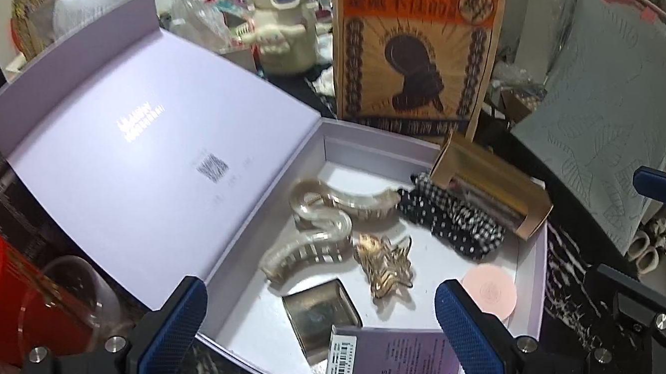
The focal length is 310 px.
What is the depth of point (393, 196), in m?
0.249
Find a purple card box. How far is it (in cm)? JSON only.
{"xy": [395, 366], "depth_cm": 16.5}
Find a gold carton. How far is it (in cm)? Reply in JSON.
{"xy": [495, 191], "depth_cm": 20.3}
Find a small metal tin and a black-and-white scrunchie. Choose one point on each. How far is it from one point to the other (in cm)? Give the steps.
Small metal tin: pixel (320, 314), depth ≈ 19.6 cm
Black-and-white scrunchie: pixel (455, 221), depth ≈ 23.7 cm
Gap across the image ≈ 12.6 cm
Depth gap = 23.7 − 19.6 = 4.1 cm
Distance = √(gap across the image² + depth gap²) = √(12.6² + 4.1²) = 13.3 cm
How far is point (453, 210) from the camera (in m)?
0.234
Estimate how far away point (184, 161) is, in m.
0.221
